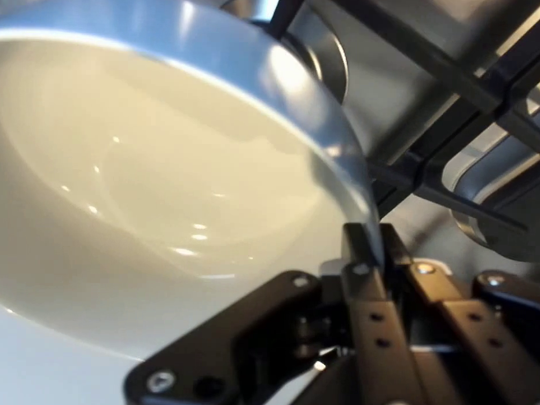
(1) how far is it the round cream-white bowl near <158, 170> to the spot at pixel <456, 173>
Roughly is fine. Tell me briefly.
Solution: About 25 cm.
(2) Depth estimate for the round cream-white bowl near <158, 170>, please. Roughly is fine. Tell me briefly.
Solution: 22 cm, roughly.
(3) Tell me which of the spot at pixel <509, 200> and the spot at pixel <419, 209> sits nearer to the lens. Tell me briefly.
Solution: The spot at pixel <509, 200>, I think.
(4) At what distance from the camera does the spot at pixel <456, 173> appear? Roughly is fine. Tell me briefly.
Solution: Its depth is about 35 cm.
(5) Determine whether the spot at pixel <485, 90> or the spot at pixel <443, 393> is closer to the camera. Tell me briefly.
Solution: Going with the spot at pixel <443, 393>.
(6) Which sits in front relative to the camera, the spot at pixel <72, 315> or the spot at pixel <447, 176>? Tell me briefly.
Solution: The spot at pixel <72, 315> is closer to the camera.
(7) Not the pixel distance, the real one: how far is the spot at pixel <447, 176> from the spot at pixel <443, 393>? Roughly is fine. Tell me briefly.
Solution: 29 cm or so.
